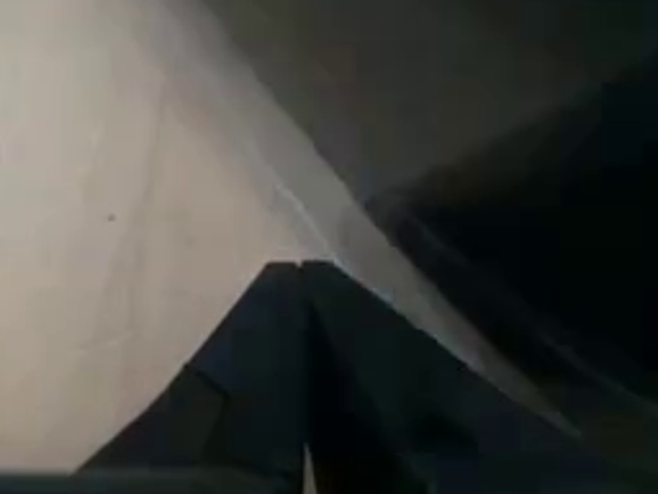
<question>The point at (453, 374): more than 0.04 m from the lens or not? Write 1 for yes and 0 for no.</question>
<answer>1</answer>
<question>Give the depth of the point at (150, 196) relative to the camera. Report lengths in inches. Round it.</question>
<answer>4</answer>
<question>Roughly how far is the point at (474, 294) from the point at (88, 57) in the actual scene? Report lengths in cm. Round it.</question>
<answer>6</answer>
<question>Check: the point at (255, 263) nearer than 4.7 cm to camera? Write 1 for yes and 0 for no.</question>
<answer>0</answer>
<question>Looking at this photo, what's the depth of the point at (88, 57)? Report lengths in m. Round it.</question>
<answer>0.11</answer>
